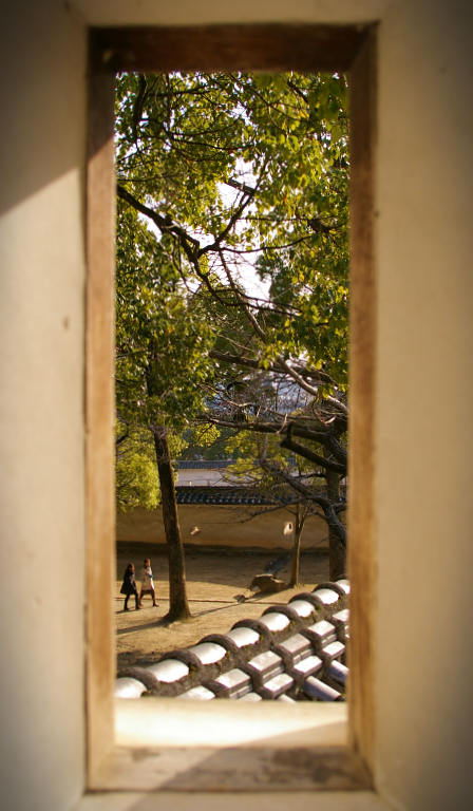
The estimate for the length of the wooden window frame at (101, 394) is 650 mm.
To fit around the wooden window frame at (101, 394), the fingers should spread 245 mm.
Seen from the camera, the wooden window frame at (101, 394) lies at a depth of 755 mm.
